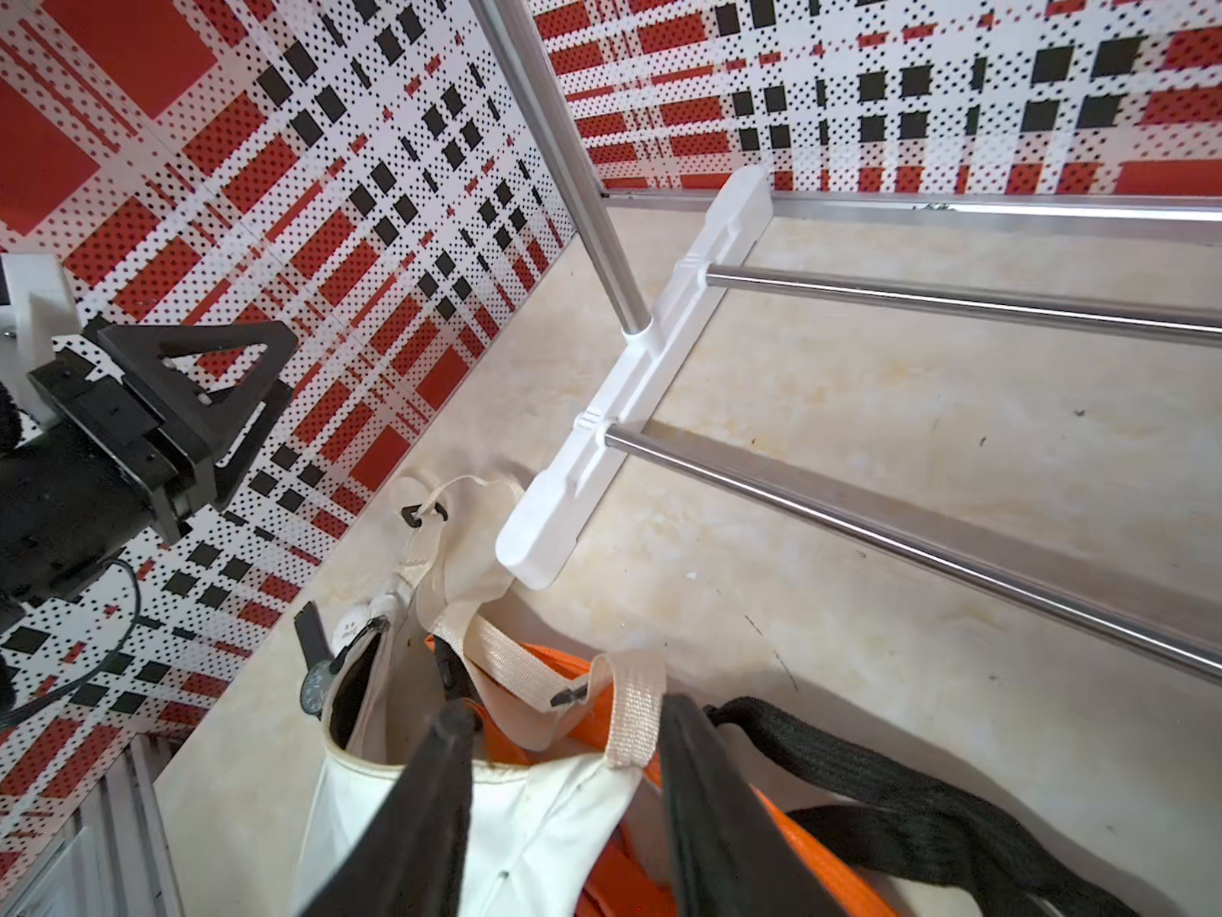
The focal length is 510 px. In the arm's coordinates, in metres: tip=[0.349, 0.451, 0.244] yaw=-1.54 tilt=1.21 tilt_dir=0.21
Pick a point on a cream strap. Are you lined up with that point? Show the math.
Cream strap: pixel (537, 701)
Where the gripper would land if lowered straight down: (764, 855)
Error right in the image ≈ -0.112 m
Error up in the image ≈ 0.071 m
Image right, in the arm's axes = (cos(yaw), sin(yaw)) = (cos(-1.54), sin(-1.54)) = (0.031, -1.000)
Image up, in the arm's axes = (-sin(yaw), cos(yaw)) = (1.000, 0.031)
Move = error right × image right + error up × image up = -0.112 × (0.031, -1.000) + 0.071 × (1.000, 0.031) = (0.068, 0.114) m
Target = tip + move = (0.349, 0.451) + (0.068, 0.114) = (0.417, 0.565) m
Length of the move = √(0.068² + 0.114²) = 0.133 m
Lined up (within 0.02 m)? 0.133 ≥ 0.02, so no
